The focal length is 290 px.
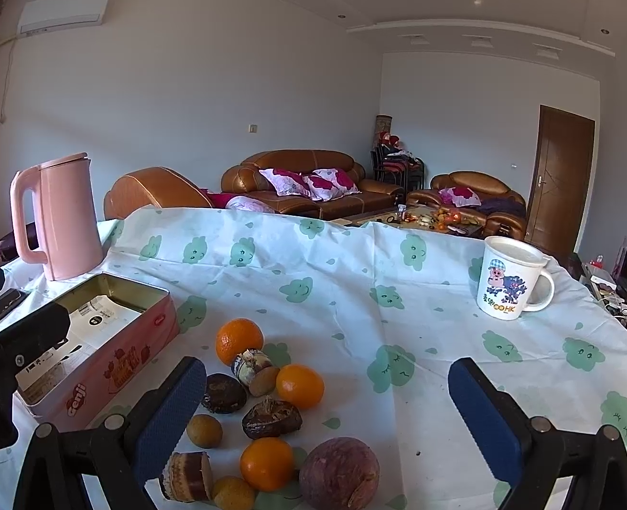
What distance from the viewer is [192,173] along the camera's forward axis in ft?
8.384

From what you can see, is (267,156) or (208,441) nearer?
(208,441)

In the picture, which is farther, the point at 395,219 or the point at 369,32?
the point at 369,32

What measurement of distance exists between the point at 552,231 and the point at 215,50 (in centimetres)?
473.4

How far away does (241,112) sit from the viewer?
2.736m

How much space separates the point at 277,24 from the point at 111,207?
2717mm

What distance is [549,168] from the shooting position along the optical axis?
3003 mm

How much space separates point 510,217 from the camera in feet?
9.363

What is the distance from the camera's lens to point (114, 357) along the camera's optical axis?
0.205 m

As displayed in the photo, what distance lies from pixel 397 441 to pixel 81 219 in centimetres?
57.4

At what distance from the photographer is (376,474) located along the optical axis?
12.5 centimetres

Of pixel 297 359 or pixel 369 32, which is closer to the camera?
pixel 297 359

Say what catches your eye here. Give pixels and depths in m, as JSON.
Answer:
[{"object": "purple passion fruit", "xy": [338, 475], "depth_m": 0.121}, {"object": "cloud-print tablecloth", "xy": [371, 290], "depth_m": 0.411}, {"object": "white cartoon mug", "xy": [512, 285], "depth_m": 0.321}]

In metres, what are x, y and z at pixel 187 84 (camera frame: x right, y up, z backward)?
(-1.173, 1.582, -2.201)

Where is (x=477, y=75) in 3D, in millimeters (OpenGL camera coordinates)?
(2383, 2738, -3283)

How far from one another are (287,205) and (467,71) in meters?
3.629

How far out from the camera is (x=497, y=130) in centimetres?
334.8

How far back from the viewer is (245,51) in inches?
98.16
